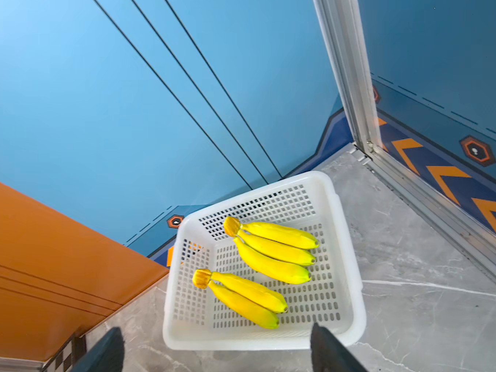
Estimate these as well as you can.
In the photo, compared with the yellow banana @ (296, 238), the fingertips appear lower.
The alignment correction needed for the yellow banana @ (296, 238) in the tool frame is 14.6 cm to the right and 17.7 cm down.
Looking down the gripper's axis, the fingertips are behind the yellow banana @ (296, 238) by 32.3 cm.
